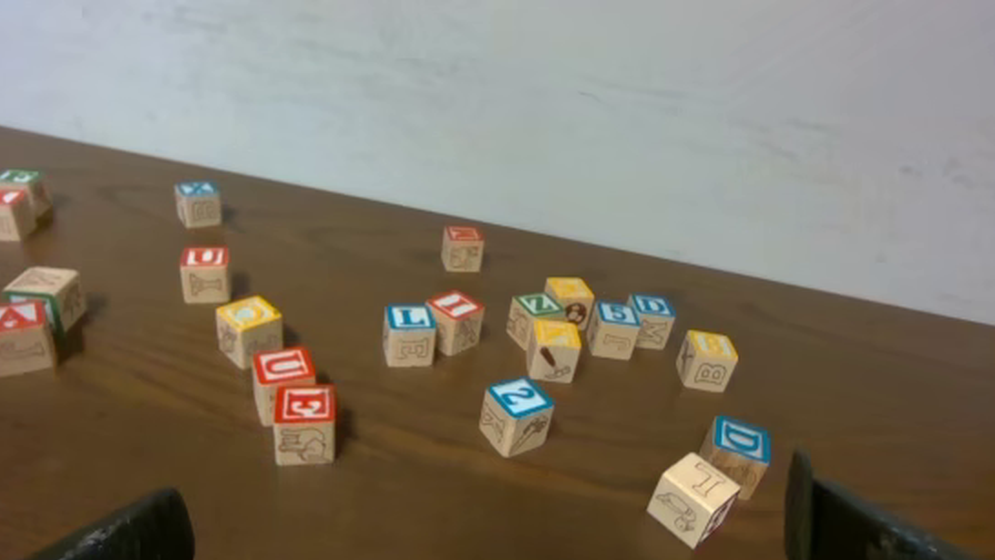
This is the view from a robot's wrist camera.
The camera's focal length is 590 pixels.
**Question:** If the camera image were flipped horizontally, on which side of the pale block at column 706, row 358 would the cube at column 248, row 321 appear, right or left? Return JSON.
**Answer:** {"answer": "right"}

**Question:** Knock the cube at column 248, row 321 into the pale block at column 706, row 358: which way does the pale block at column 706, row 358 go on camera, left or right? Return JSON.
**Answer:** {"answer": "right"}

